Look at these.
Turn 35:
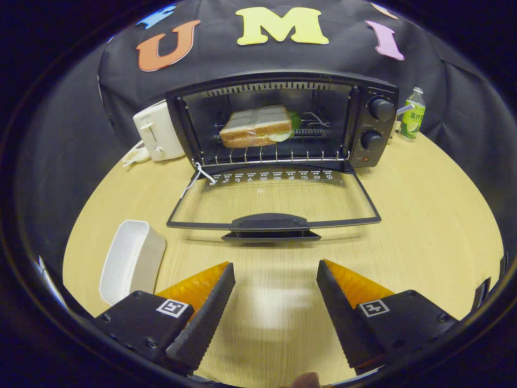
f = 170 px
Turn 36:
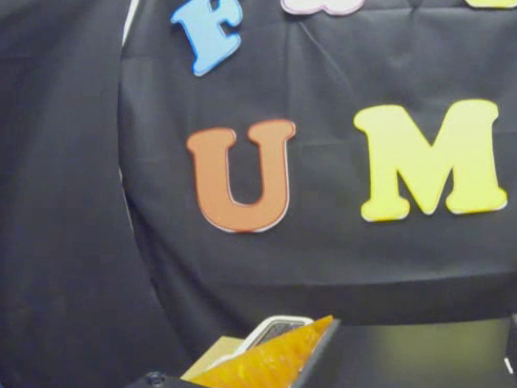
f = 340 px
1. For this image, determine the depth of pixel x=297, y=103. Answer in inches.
32.4 inches
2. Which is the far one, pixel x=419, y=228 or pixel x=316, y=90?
Pixel x=316, y=90
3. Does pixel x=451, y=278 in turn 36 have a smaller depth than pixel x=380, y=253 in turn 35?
No
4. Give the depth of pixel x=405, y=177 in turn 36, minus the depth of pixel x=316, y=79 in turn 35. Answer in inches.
21.8 inches
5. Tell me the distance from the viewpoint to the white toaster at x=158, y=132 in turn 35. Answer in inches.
12.3 inches
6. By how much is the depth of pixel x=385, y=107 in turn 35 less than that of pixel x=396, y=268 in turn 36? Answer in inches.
22.1 inches
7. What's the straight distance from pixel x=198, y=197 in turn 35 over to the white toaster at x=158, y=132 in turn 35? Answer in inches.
8.2 inches
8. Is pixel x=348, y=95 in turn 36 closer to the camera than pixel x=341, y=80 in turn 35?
No
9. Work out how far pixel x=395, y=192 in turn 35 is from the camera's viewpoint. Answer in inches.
8.8 inches
